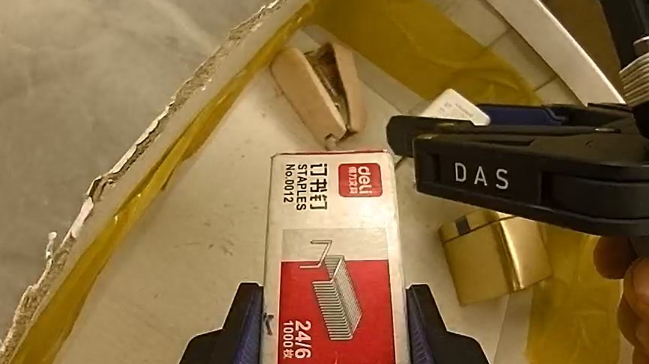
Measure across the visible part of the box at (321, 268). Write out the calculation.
Physical size ≈ 3.5 cm
Opposite edges: (266, 270), (402, 266)
Size in pixels = √((402 - 266)² + (270 - 266)²) = 136 px
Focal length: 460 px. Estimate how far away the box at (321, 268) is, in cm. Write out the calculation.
Distance = focal length · physical size / size in pixels = 460 · 3.5 / 136 = 11.8 cm
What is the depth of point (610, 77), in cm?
133.0
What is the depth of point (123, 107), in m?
0.21
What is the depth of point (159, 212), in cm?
19.5
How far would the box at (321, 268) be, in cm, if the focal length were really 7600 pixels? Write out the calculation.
Distance = focal length · physical size / size in pixels = 7600 · 3.5 / 136 = 195.6 cm
